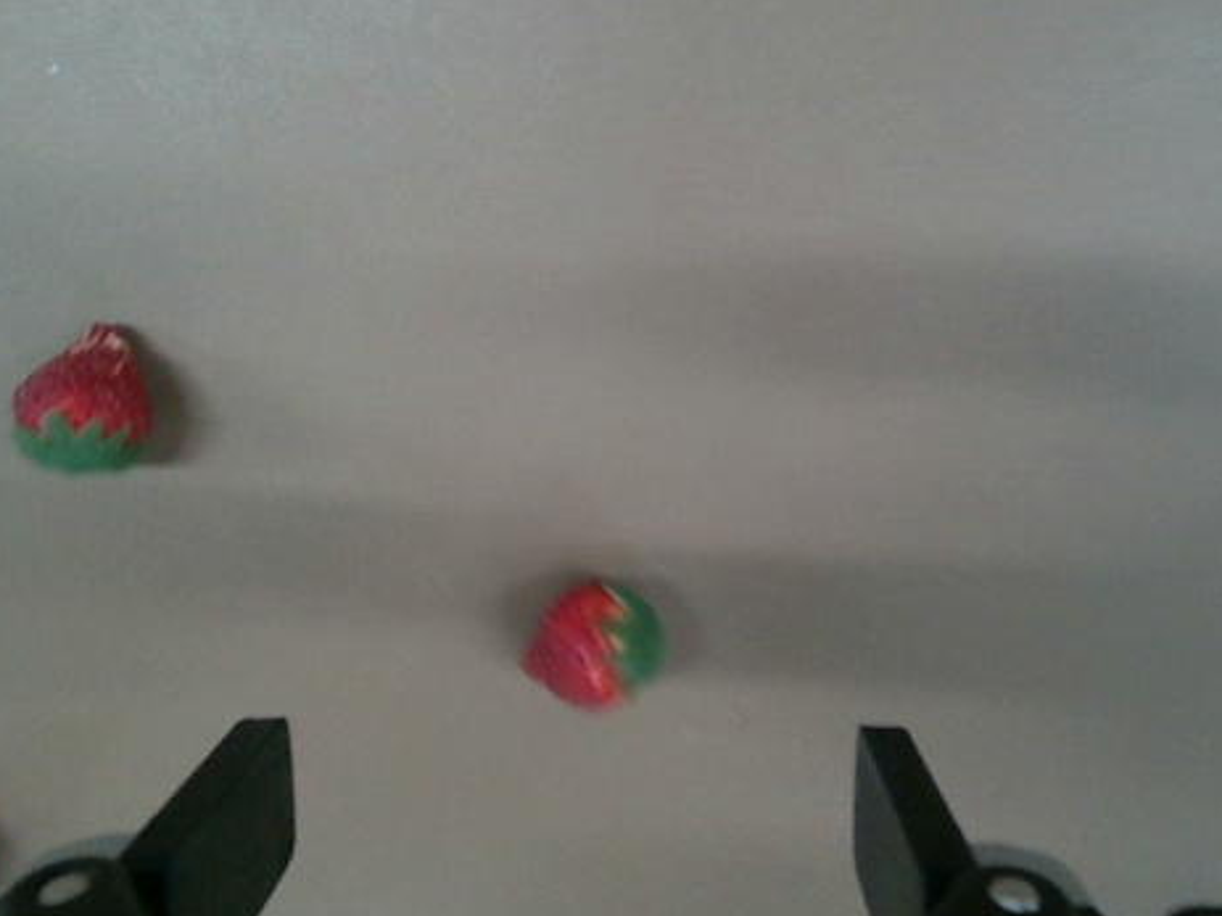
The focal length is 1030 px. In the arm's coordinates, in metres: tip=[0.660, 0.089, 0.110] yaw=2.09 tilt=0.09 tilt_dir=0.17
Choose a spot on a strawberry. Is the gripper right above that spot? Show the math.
Strawberry: at (595, 642)
Where the gripper would land: (618, 516)
Offset right in the picture: about -0.006 m
Offset up in the picture: about -0.027 m
Picture right, in the arm's axes = (cos(yaw), sin(yaw)) = (cos(2.09), sin(2.09)) = (-0.496, 0.868)
Picture up, in the arm's axes = (-sin(yaw), cos(yaw)) = (-0.868, -0.496)
Move = offset right * picture right + offset up * picture up = -0.006 * (-0.496, 0.868) + (-0.027) * (-0.868, -0.496) = (0.026, 0.008) m
Target = tip + move = (0.660, 0.089) + (0.026, 0.008) = (0.686, 0.097) m
Distance to move = sqrt(0.026^2 + 0.008^2) = 0.027 m
Lined up (within 0.02 m)? 0.027 >= 0.02, so no
